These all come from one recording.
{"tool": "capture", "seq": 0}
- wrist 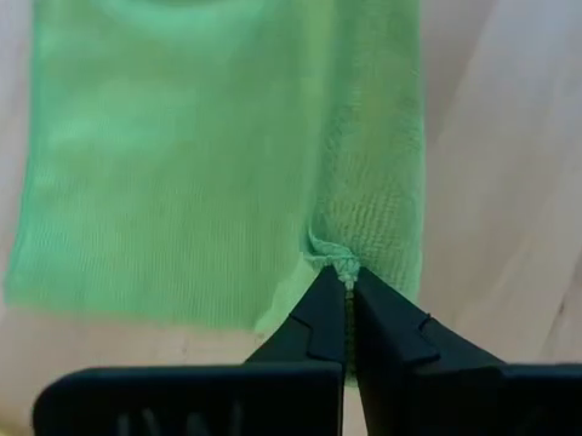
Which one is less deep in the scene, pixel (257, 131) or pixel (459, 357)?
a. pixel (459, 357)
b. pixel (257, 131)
a. pixel (459, 357)
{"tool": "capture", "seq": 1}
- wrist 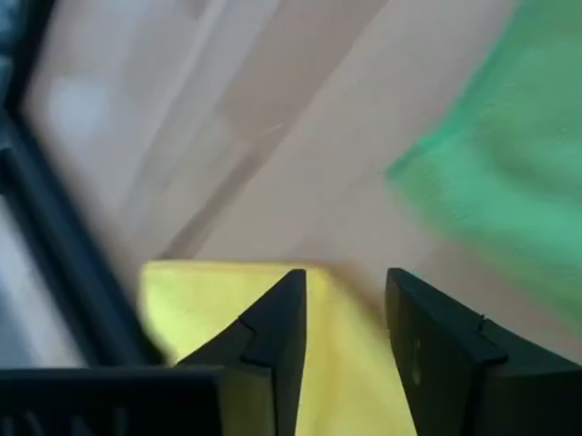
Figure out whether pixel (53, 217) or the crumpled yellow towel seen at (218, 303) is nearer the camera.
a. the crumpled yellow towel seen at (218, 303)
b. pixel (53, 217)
a. the crumpled yellow towel seen at (218, 303)
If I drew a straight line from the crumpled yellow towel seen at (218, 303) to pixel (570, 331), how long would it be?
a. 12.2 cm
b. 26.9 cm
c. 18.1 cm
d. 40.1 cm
c. 18.1 cm
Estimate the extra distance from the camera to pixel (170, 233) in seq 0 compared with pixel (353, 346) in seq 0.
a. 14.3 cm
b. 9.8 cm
a. 14.3 cm
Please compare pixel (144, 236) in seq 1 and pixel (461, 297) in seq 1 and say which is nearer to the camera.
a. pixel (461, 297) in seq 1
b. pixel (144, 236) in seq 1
a. pixel (461, 297) in seq 1
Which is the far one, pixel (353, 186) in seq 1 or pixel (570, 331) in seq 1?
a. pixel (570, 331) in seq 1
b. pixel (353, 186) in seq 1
b. pixel (353, 186) in seq 1
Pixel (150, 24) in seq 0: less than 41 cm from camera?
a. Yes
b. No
a. Yes
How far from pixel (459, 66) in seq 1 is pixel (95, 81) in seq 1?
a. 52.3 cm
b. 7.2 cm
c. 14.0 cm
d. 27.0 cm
d. 27.0 cm
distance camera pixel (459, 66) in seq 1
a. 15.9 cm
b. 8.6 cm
a. 15.9 cm
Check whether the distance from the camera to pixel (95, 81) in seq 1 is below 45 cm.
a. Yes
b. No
a. Yes
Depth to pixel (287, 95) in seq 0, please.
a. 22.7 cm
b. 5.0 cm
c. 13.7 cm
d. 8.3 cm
a. 22.7 cm
